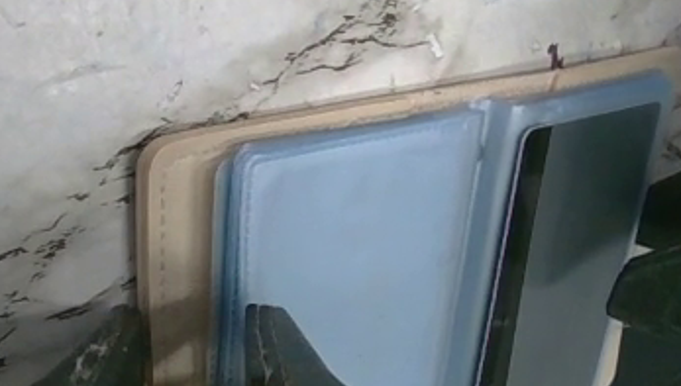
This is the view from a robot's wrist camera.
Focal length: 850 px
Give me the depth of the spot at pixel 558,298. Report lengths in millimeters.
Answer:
218
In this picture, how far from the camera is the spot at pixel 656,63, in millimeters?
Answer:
229
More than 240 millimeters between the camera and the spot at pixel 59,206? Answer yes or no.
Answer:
no
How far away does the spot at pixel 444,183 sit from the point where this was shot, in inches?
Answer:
7
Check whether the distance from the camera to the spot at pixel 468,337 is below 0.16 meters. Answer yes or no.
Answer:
no
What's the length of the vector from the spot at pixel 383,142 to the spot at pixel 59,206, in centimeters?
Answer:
6
